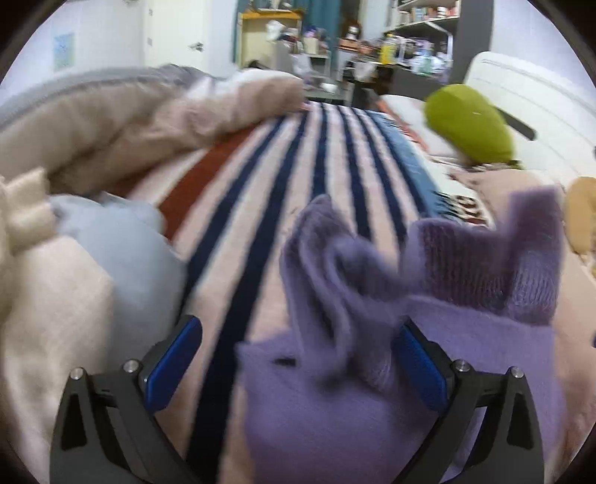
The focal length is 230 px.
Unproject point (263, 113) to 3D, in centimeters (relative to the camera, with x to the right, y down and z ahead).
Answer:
(-10.0, -42.7, 61.4)

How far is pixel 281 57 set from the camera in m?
1.191

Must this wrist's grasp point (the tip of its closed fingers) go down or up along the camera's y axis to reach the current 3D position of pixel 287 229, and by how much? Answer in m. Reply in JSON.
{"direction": "up", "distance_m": 0.065}

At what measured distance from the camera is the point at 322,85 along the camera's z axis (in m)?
1.492

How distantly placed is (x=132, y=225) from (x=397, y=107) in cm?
113.1

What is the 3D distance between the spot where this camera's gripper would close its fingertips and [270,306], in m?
0.114

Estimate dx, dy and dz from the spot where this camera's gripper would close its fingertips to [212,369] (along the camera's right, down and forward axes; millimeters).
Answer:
(-78, 77, 54)

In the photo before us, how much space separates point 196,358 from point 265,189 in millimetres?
292

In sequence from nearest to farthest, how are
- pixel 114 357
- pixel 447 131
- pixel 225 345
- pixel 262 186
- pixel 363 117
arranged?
pixel 114 357 → pixel 225 345 → pixel 262 186 → pixel 447 131 → pixel 363 117

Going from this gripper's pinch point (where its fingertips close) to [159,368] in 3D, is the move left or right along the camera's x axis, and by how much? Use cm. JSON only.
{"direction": "left", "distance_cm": 4.9}

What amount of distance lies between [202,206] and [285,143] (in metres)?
0.310

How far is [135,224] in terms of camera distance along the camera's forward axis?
0.159m

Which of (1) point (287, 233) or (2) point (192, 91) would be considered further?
(2) point (192, 91)

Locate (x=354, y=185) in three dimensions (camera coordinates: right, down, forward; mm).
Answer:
(115, -129, 427)

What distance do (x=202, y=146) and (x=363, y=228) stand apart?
427 mm

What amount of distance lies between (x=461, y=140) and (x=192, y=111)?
2.535 feet

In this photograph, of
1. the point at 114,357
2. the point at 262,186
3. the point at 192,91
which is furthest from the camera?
the point at 192,91

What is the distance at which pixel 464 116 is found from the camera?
0.475m

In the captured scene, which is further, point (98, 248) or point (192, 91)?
point (192, 91)

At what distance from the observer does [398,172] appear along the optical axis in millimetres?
496

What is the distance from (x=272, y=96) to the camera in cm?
58.2

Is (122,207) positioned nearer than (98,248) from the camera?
No

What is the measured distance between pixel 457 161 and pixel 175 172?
0.798 meters

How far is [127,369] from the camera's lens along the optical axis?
58mm

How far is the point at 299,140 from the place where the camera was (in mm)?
565

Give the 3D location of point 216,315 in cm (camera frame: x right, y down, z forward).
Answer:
(-8.3, 6.8, 22.4)

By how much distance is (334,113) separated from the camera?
82.8 centimetres
